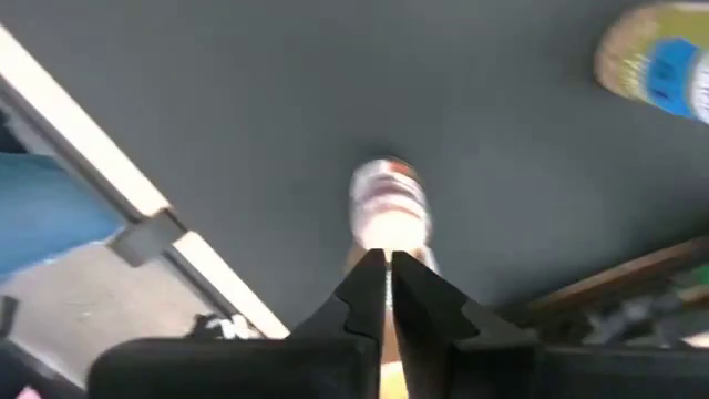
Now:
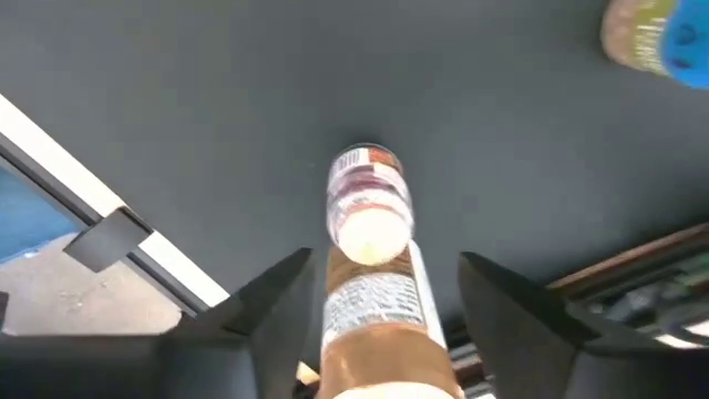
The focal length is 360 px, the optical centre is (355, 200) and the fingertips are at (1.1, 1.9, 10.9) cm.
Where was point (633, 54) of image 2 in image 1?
[621, 84]
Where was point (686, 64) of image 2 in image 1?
[666, 96]
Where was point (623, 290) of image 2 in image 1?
[619, 300]
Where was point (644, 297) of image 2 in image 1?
[639, 307]
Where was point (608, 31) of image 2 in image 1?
[600, 64]
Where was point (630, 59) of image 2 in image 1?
[620, 88]
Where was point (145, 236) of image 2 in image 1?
[180, 235]
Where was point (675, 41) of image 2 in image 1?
[656, 75]
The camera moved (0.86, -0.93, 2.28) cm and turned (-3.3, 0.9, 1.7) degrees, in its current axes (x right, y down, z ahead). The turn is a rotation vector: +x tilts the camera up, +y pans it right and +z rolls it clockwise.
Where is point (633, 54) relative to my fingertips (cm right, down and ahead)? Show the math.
In image 1: (621, 84)
Lens distortion: small
Without the rotation = (621, 84) rotated by (3.3, -0.9, -1.7) degrees = (614, 54)
Disparity in x = 614 - 633 = -19 px
Pixels from centre = 614 - 355 = 259 px
Depth = (focal length · move right - pixels from centre · move ahead) / disparity = (360 · 0.86 - 259 · 2.28) / (-19) = (309.6 - 590.52) / (-19) = -280.92 / (-19) = 14.8 cm
Right of the camera = (x - centre x) · depth / focal length = (633 - 355) · 14.8 / 360 = 11.4 cm
Down from the camera = (y - centre y) · depth / focal length = (54 - 200) · 14.8 / 360 = -6.0 cm
Offset = (right, down, depth) - fingertips = (11.4, -6.0, 14.8) - (1.1, 1.9, 10.9) = (10.3, -7.9, 3.9) cm
Between the fingers? no
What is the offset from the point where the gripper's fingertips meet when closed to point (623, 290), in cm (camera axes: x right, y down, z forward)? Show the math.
In image 1: (619, 300)
Lens distortion: small
Without the rotation = (619, 300) rotated by (3.3, -0.9, -1.7) degrees = (609, 269)
Disparity in y = 269 - 290 = -21 px
Pixels from centre = 269 - 200 = 69 px
Depth = (focal length · move down - pixels from centre · move ahead) / disparity = (360 · (-0.93) - 69 · 2.28) / (-21) = (-334.8 - 157.32) / (-21) = -492.12 / (-21) = 23.4 cm
Right of the camera ≈ 17.6 cm
Down from the camera ≈ 5.9 cm
Offset = (right, down, depth) - fingertips = (17.6, 5.9, 23.4) - (1.1, 1.9, 10.9) = (16.5, 4.0, 12.5) cm
Between the fingers? no
